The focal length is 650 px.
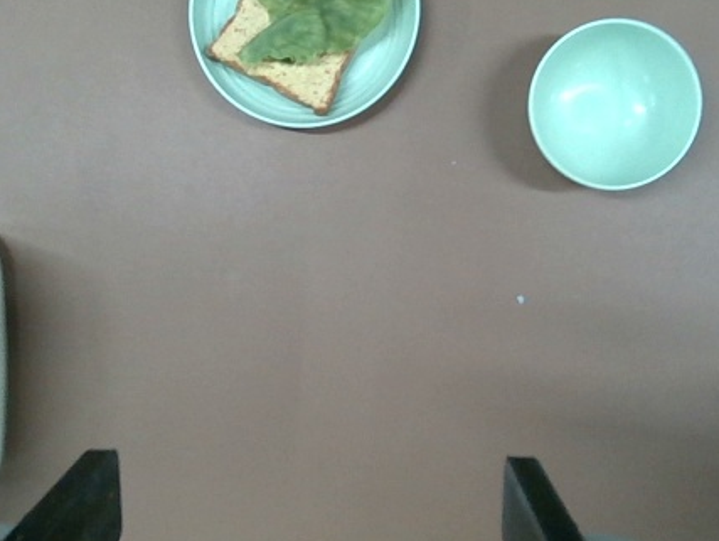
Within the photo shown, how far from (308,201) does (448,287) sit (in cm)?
14.7

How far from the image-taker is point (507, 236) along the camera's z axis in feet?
1.896

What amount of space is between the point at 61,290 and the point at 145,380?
11.4cm

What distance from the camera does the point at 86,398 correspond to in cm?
60.8

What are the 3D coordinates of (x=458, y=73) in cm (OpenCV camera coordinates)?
(8.7, -17.4, 56.9)

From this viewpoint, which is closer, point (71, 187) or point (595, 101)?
point (595, 101)

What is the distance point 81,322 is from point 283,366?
19.3cm

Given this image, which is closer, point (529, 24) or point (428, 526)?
point (529, 24)

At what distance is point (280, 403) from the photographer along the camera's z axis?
0.599 meters

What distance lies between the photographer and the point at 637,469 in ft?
1.923

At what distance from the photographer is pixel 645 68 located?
0.532m

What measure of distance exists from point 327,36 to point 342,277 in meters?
0.208

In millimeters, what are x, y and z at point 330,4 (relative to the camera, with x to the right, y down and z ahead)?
(-24, -223, 536)

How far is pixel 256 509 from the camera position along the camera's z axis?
607 mm

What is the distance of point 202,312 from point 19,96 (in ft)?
0.859

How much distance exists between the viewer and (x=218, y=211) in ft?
1.934

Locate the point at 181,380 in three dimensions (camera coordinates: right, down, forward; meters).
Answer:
(-0.164, 0.100, 0.602)

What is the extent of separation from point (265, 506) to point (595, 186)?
0.405m

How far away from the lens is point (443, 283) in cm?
58.4

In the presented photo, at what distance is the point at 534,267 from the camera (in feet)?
1.898
